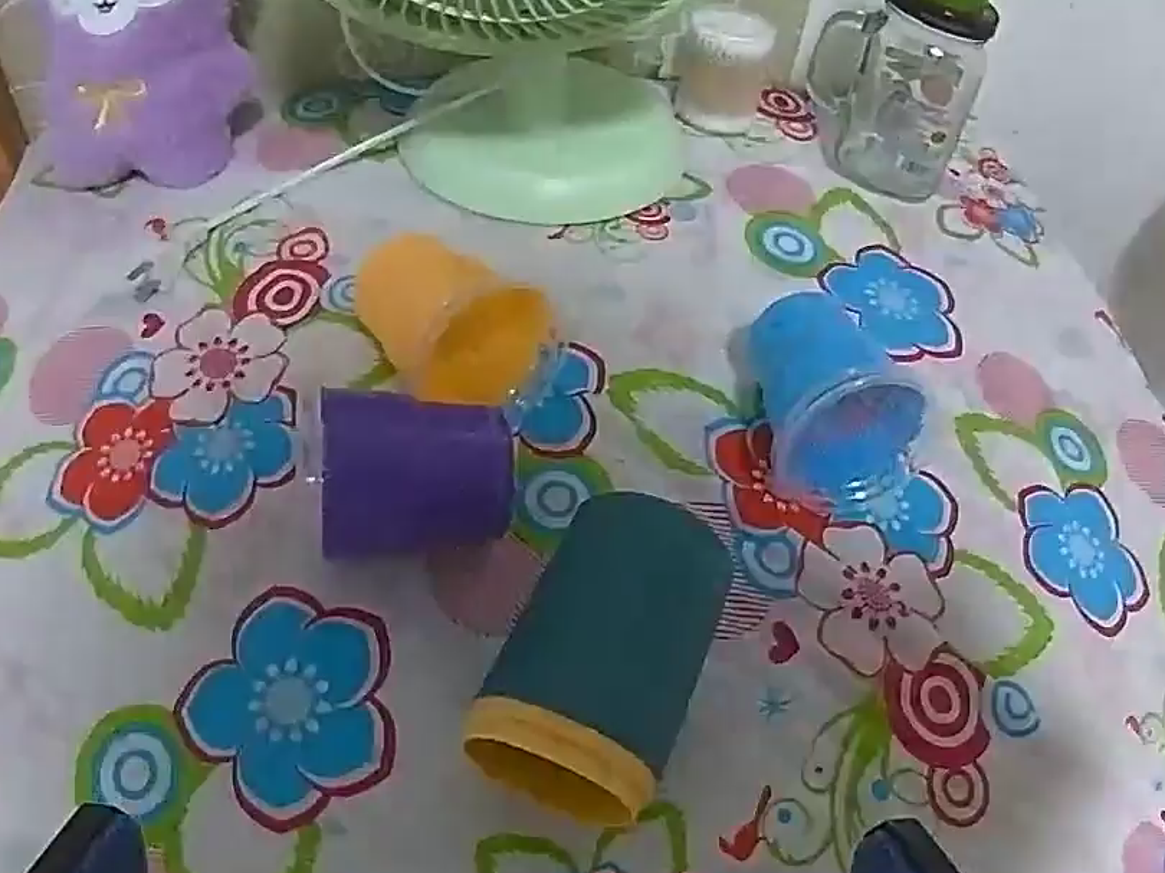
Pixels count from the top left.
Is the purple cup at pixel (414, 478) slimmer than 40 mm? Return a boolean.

false

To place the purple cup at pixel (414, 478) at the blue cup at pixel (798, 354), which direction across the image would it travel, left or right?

right

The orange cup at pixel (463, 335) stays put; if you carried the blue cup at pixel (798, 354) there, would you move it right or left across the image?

left

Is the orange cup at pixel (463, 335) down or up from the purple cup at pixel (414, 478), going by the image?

up

